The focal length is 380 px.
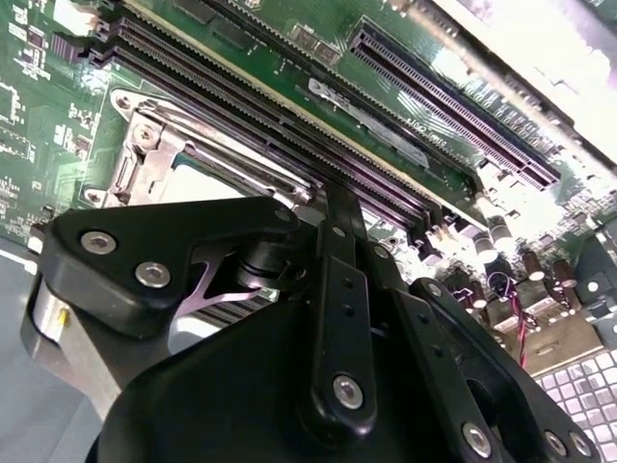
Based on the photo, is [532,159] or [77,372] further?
[532,159]

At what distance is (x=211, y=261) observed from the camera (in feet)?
0.341

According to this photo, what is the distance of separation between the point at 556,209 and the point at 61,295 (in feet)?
0.573

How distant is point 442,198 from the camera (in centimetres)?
12.0

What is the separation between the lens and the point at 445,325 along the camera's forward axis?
111mm

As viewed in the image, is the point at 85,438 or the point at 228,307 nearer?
the point at 85,438

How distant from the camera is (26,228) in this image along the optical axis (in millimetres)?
198

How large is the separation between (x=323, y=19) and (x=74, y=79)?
0.094 meters

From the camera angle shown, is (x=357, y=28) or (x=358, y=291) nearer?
(x=358, y=291)

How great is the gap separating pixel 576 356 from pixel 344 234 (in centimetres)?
12.3

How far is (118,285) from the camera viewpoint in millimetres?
69

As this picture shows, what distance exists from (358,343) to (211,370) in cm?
2.9

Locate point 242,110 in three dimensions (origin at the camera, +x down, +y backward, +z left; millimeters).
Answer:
(-43, -140, 24)

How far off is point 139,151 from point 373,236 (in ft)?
0.353

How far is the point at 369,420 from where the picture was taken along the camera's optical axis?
2.45 inches

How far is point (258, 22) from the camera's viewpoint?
0.395 ft

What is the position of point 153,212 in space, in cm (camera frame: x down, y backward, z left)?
(-0.4, -9.2, 3.7)

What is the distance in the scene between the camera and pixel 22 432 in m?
0.164

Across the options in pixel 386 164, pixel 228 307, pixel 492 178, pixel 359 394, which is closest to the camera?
pixel 359 394

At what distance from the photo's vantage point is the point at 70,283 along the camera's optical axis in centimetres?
7.1

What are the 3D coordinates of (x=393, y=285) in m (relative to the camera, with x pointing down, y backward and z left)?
(0.017, -0.112, -0.025)

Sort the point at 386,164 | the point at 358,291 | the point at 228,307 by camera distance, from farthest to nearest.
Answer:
the point at 228,307 → the point at 386,164 → the point at 358,291

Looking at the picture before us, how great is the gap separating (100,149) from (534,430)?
0.175 metres
